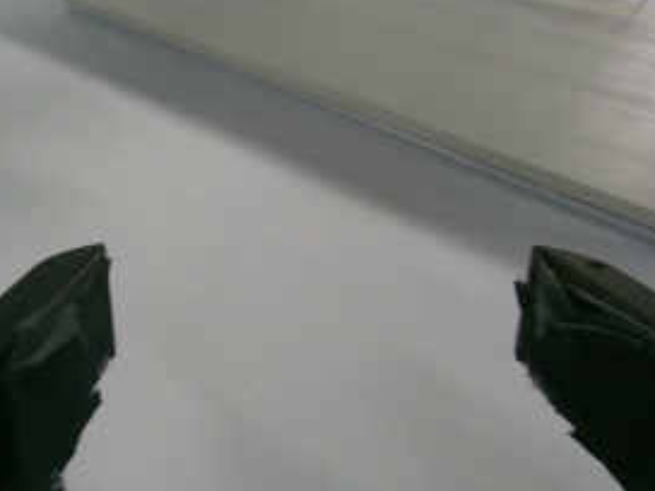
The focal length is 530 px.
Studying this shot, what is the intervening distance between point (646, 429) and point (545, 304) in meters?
0.02

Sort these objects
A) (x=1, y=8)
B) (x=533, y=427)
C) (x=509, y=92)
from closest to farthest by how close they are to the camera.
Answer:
(x=533, y=427) < (x=509, y=92) < (x=1, y=8)

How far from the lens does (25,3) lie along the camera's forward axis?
36.1 cm

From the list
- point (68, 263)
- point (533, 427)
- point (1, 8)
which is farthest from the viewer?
point (1, 8)

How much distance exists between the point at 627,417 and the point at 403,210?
0.17m

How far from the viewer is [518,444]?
0.611 ft

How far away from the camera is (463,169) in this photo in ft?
0.86

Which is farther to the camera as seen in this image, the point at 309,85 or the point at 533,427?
the point at 309,85

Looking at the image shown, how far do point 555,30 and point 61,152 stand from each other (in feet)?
0.95

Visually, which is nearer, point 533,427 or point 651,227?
point 533,427

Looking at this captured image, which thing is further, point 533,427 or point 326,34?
point 326,34

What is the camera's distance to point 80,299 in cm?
7.7

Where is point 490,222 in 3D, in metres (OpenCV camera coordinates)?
(0.072, -0.010, 0.244)

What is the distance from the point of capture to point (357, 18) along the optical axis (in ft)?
1.08

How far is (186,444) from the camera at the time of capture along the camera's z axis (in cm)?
18.3

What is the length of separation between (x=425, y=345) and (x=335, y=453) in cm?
5.4

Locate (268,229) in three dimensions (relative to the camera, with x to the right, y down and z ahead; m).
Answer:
(-0.028, -0.007, 0.241)

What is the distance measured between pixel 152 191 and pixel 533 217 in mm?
180

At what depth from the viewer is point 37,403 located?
6.5cm

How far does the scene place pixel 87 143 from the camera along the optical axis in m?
0.28

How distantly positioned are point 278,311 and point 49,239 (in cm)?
11.8

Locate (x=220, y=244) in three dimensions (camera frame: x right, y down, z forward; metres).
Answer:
(-0.049, -0.001, 0.236)

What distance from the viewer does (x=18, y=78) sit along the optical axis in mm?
311
